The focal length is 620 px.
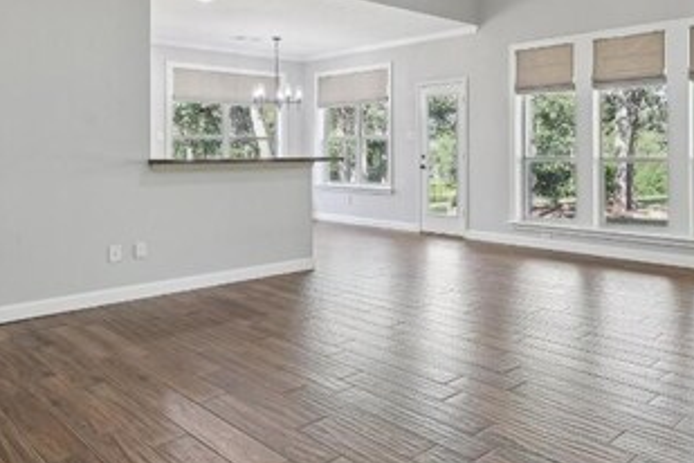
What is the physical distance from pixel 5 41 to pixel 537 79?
4917 millimetres

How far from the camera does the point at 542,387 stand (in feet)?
9.63

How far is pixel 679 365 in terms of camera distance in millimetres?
3085

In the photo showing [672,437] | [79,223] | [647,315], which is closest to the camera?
[672,437]

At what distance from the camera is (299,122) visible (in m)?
10.7

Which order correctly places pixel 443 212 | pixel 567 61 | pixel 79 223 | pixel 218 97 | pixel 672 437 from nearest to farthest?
1. pixel 672 437
2. pixel 79 223
3. pixel 567 61
4. pixel 443 212
5. pixel 218 97

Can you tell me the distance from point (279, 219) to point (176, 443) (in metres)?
3.30

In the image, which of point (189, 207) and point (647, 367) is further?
point (189, 207)

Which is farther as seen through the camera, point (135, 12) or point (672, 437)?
point (135, 12)

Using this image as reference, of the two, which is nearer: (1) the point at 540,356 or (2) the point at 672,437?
(2) the point at 672,437

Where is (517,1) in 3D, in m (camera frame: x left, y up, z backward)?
(-1.98, 2.67, -6.77)

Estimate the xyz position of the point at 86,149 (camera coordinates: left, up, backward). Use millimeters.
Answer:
(1776, 611, -4778)

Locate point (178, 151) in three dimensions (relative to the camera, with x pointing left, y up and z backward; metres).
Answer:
(2.41, 1.24, -9.85)

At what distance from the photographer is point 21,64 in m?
4.46

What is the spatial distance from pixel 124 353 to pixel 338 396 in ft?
4.68

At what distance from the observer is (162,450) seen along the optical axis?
2.65m

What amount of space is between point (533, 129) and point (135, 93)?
13.9ft

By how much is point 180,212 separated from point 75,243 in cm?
77

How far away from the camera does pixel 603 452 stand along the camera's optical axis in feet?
7.56

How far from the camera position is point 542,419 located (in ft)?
8.59

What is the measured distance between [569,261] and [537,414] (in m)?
3.63

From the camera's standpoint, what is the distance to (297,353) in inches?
144

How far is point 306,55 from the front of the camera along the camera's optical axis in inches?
398
